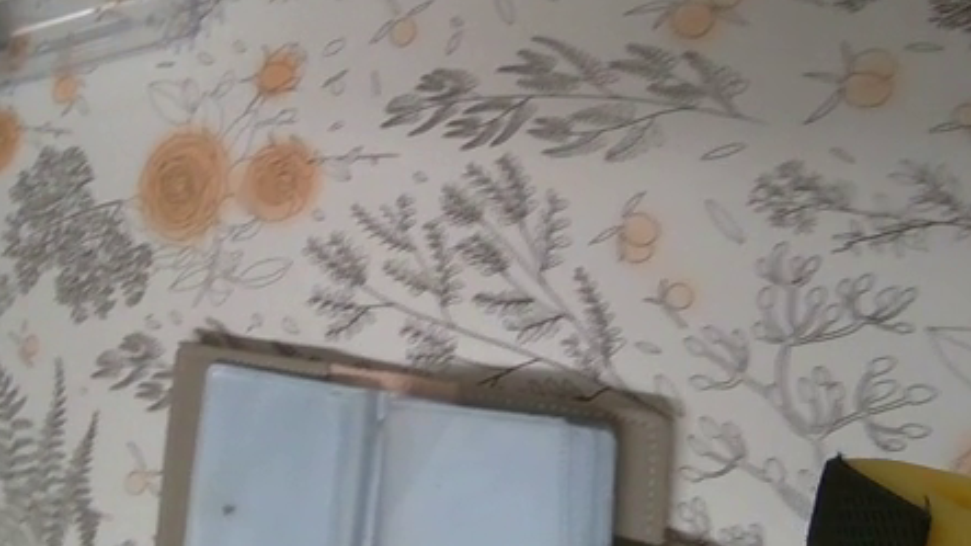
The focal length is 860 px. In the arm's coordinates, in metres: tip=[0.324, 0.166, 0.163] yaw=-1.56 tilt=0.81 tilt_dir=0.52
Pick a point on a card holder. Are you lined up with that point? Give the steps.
Card holder: at (386, 536)
Going straight down, the gripper lands at: (649, 438)
Gap right in the picture ≈ -0.073 m
Gap up in the picture ≈ -0.026 m
Picture right, in the arm's axes = (cos(yaw), sin(yaw)) = (cos(-1.56), sin(-1.56)) = (0.011, -1.000)
Picture up, in the arm's axes = (-sin(yaw), cos(yaw)) = (1.000, 0.011)
Move = gap right × picture right + gap up × picture up = -0.073 × (0.011, -1.000) + (-0.026) × (1.000, 0.011) = (-0.027, 0.073) m
Goal = tip + move = (0.324, 0.166) + (-0.027, 0.073) = (0.297, 0.239) m
Distance to move = √((-0.027)² + 0.073²) = 0.078 m
Lined up (within 0.02 m)? 0.078 ≥ 0.02, so no
